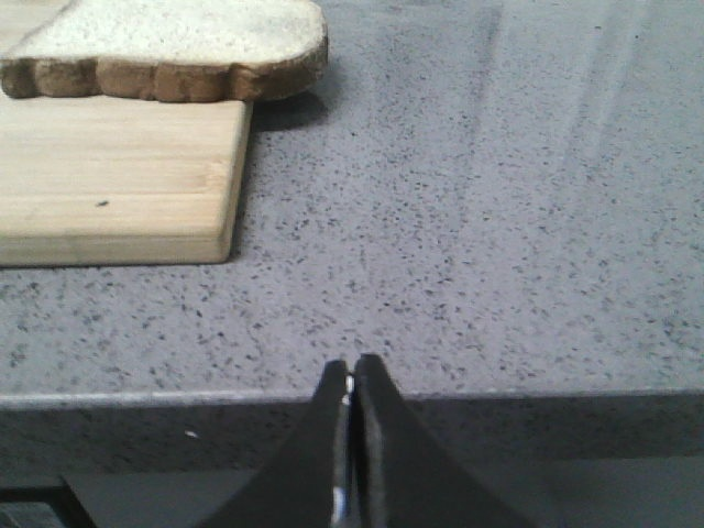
* **depth difference (pixel 164,132 farther than pixel 83,270):** 0.041 m
* **the grey speckled counter seen at 473,243 depth from viewpoint:** 0.203 m
* **depth reading for pixel 111,398:** 0.147 m
* **real distance the grey speckled counter seen at 473,243 to pixel 284,411:** 0.096 m
* **pixel 284,411 depth (from camera):** 0.150 m
